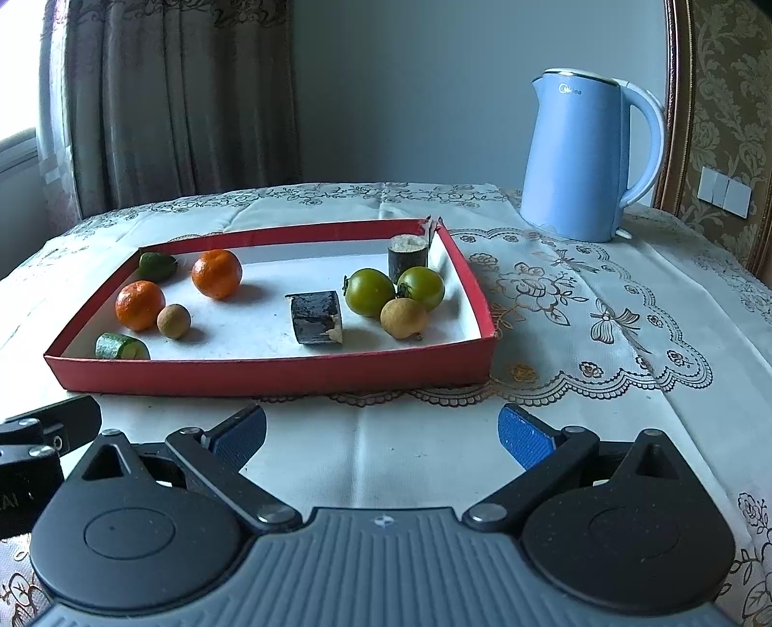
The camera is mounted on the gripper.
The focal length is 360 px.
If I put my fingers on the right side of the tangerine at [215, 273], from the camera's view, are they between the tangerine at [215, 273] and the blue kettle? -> yes
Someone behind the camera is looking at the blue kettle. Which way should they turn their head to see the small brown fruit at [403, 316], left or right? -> left
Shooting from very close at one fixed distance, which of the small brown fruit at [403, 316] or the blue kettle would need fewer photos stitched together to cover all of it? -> the small brown fruit
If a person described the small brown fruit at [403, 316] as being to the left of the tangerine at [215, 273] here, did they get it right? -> no
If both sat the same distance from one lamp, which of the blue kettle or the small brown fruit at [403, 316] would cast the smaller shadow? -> the small brown fruit
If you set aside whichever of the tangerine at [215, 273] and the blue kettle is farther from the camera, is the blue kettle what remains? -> no
